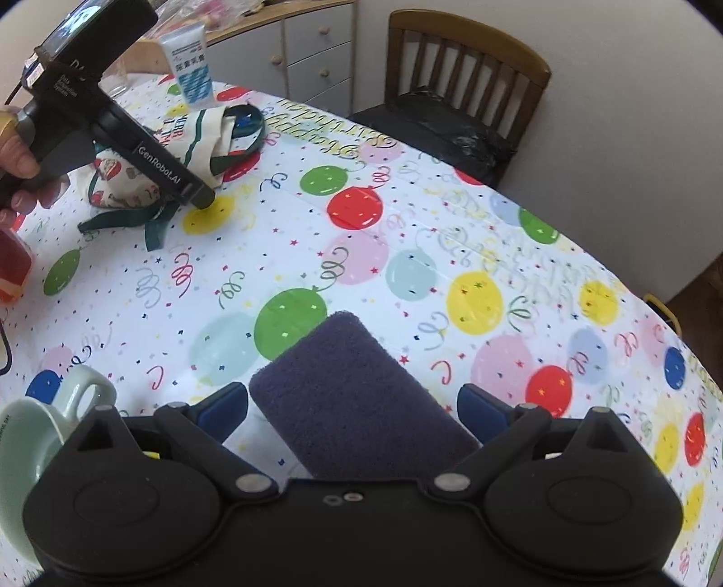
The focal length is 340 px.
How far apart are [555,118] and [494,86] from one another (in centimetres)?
17.3

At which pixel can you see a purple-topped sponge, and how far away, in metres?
(344, 361), 0.160 metres

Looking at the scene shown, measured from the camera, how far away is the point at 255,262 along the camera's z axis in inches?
8.54

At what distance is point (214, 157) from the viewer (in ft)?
0.779

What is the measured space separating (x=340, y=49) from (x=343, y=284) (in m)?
0.864

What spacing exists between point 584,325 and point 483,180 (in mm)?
587

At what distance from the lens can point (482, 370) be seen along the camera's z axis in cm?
18.8

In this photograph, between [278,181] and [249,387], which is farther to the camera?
[278,181]

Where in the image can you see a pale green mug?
[41, 429]

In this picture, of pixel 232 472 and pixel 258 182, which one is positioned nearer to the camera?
pixel 232 472

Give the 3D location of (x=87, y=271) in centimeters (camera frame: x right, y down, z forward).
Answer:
(-22.1, -3.0, 21.2)

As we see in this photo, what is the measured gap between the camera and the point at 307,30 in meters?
0.589

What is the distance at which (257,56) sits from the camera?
0.533 metres

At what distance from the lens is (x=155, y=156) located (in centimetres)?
15.5

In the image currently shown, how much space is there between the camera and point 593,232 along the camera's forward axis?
79.3cm

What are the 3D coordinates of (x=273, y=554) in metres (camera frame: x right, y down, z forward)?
(-0.013, 0.040, 0.042)

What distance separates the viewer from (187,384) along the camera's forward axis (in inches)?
6.96

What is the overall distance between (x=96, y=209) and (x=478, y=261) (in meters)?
0.343

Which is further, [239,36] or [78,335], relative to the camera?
[239,36]

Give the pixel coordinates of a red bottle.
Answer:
(11, 267)
